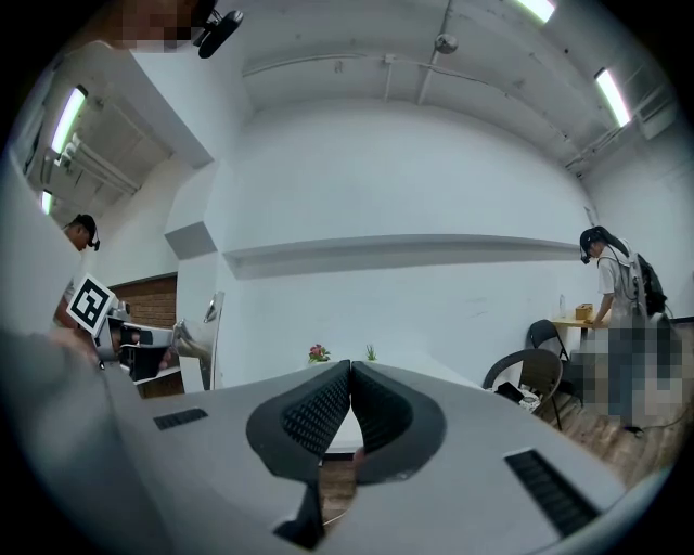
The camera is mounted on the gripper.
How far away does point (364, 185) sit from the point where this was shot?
961 millimetres.
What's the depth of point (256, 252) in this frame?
962 millimetres.
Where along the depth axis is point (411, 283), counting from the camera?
1029 millimetres.
